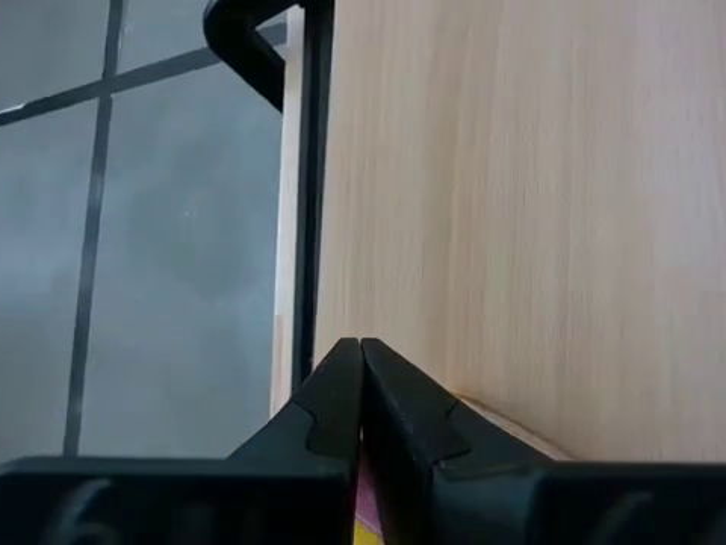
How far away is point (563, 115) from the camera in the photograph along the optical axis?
0.670 feet

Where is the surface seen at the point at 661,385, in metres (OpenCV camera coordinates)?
(0.104, 0.040, 0.180)

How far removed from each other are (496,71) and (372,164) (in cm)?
6.6

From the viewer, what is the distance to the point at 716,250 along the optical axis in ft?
0.589

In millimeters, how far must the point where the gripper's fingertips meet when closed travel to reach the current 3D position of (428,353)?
105

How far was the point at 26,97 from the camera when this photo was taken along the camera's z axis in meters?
1.823

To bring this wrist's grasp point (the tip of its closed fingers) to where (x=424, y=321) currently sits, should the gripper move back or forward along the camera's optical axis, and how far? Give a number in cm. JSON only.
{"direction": "forward", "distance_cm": 10.3}

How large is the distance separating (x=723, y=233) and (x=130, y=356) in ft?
4.955

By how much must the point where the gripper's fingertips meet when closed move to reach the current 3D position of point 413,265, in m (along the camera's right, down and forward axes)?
(0.022, -0.023, 0.109)

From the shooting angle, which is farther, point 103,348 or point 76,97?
point 76,97

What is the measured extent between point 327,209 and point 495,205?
0.254 feet

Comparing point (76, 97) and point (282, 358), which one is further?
point (76, 97)

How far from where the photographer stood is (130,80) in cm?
158.5

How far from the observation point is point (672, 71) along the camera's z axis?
19.3cm

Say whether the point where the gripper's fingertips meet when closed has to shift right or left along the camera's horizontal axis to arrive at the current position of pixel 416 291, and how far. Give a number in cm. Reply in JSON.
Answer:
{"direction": "right", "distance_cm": 2.3}

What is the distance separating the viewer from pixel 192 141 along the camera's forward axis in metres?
1.440

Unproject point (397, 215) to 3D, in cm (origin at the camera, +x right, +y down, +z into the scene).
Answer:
(1.5, -2.6, 22.4)

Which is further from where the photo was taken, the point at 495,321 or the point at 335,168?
the point at 335,168

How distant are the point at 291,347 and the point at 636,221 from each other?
160 millimetres

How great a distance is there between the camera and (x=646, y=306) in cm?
18.5

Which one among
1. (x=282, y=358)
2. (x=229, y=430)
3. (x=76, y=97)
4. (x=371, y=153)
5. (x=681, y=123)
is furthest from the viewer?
(x=76, y=97)

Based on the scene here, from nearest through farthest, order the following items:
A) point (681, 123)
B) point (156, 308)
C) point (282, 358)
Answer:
point (681, 123) → point (282, 358) → point (156, 308)

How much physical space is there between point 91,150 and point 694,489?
1907 mm

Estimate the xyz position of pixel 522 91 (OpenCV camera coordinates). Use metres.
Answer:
(0.066, -0.076, 0.211)

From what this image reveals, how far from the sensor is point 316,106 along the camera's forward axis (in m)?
0.259

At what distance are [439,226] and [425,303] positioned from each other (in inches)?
1.34

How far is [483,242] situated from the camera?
0.685ft
